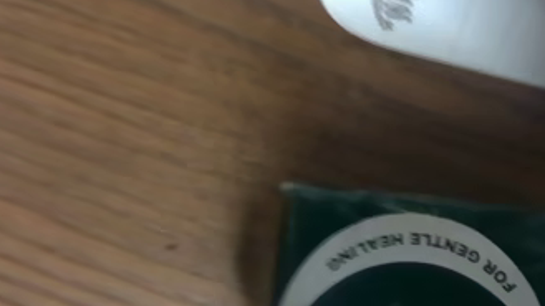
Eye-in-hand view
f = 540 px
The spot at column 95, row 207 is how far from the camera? The spot at column 95, row 207 sits about 0.151m away.
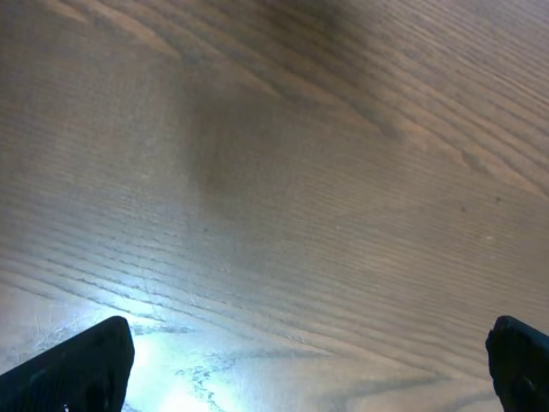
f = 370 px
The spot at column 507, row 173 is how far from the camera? The spot at column 507, row 173 sits about 0.320m away.
